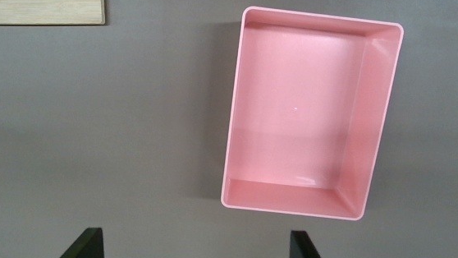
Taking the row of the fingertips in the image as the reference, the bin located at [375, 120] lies above it.
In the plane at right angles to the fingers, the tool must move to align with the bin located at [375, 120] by 10.5 inches to the right and 0.7 inches up.
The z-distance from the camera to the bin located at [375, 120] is 20.4 inches.
